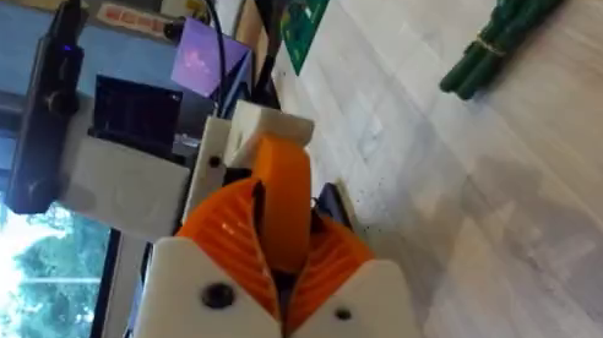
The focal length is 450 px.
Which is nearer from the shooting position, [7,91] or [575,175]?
[575,175]

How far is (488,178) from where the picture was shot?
0.318m

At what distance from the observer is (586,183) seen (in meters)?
0.251

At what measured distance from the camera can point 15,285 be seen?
2.928m

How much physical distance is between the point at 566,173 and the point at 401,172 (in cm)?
16.7

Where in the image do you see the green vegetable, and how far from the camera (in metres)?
[498, 17], 0.305 metres

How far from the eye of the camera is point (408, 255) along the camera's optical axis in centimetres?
38.5

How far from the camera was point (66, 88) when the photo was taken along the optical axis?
0.309m

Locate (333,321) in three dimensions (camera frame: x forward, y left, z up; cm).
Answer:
(13.6, -1.0, -4.6)

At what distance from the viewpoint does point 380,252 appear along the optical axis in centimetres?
42.6

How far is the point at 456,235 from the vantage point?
33.7cm

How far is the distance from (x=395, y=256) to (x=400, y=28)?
0.232m

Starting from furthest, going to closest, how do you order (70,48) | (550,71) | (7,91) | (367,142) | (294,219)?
(7,91) > (367,142) > (70,48) > (550,71) > (294,219)

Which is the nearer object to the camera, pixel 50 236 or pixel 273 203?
pixel 273 203

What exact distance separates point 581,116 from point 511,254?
0.297ft

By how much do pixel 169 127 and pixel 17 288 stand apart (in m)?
1.967

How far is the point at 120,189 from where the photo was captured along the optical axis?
31.5 centimetres

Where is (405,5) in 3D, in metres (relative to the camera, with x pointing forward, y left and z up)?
(0.470, -0.106, 0.168)
